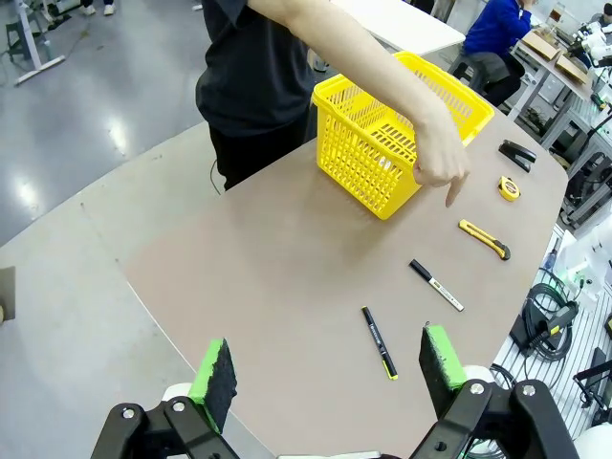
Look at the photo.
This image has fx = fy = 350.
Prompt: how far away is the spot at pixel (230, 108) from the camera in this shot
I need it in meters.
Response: approx. 0.79 metres

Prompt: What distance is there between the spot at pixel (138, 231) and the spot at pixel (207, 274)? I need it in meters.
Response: approx. 1.17 metres

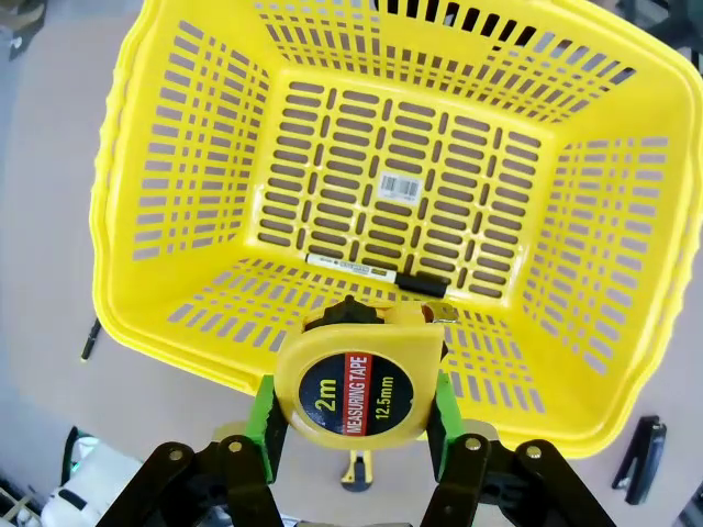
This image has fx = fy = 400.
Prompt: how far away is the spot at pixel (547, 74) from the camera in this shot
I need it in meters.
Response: approx. 0.23 metres

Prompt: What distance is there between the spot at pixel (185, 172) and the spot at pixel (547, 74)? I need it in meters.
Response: approx. 0.27 metres

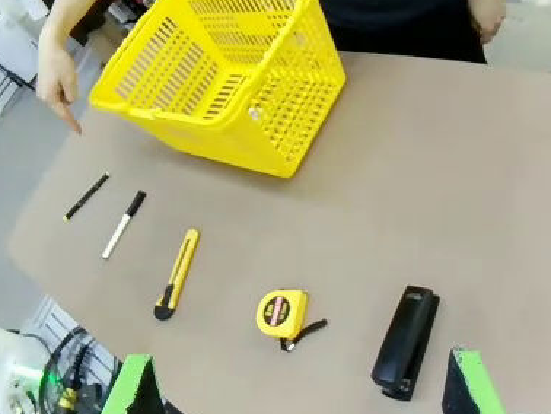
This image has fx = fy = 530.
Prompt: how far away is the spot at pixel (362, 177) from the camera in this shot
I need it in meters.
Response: approx. 0.70 metres

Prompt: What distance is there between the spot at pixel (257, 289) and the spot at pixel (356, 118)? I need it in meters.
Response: approx. 0.28 metres

